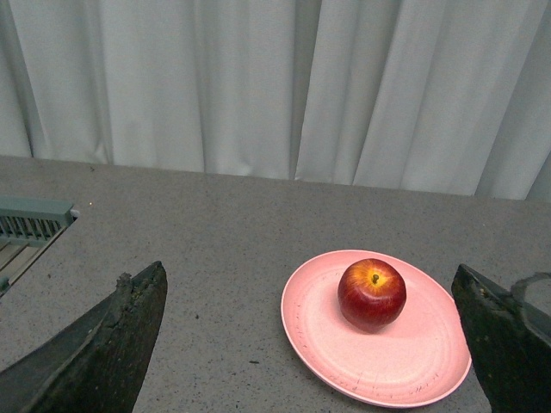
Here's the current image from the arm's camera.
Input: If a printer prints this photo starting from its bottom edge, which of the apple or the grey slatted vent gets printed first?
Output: the apple
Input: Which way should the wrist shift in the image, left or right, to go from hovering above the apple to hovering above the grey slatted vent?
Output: left
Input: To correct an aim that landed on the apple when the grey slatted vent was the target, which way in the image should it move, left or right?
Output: left
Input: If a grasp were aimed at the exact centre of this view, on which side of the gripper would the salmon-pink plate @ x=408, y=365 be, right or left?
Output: right
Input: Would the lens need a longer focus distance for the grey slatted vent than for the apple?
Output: yes
